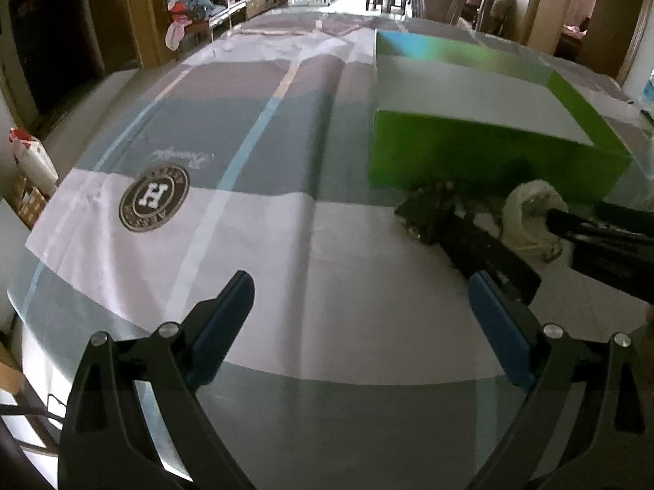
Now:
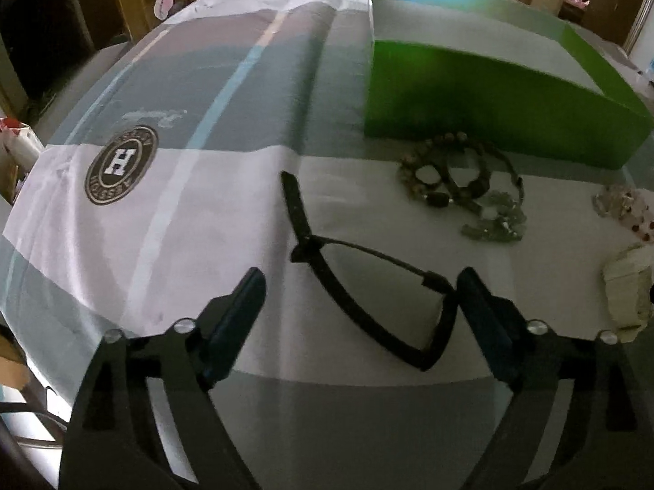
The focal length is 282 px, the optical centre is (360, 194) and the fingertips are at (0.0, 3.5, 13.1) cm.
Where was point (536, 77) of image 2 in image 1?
[521, 134]
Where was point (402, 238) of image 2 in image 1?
[400, 270]
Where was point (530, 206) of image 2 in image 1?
[508, 242]
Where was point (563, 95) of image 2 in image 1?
[547, 147]
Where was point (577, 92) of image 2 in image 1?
[560, 144]
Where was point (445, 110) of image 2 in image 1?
[438, 163]
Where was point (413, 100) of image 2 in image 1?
[410, 157]
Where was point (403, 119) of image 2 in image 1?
[401, 171]
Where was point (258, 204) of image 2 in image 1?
[284, 241]
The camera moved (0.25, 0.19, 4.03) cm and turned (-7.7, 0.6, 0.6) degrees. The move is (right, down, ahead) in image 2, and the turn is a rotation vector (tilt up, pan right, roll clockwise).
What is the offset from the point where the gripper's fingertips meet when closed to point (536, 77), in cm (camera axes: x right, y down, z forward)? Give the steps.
Match in image 1: (521, 134)
Lens distortion: too large to triangulate
Estimated depth ≈ 13.8 cm
Right of the camera ≈ 10.9 cm
Down from the camera ≈ -7.3 cm
From the fingertips = (right, down, depth) − fingertips = (10.9, -7.3, 13.8) − (0.0, 3.5, 13.1) = (10.9, -10.8, 0.7) cm
Between the fingers? no
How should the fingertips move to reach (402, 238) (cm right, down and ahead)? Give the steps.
Match in image 1: (400, 270)
Lens distortion: small
With the camera's turn undone = (400, 270) rotated by (7.7, -0.6, -0.6) degrees = (397, 230)
Parallax in y = 230 − 238 = -8 px, too small to triangulate
Estimated depth ≈ 15.3 cm
Right of the camera = (x − centre x) × depth ÷ focal length = (402 − 360) × 15.3 ÷ 282 = 2.3 cm
Down from the camera = (y − centre y) × depth ÷ focal length = (238 − 194) × 15.3 ÷ 282 = 2.4 cm
From the fingertips = (right, down, depth) − fingertips = (2.3, 2.4, 15.3) − (0.0, 3.5, 13.1) = (2.3, -1.1, 2.2) cm
Between the fingers? no
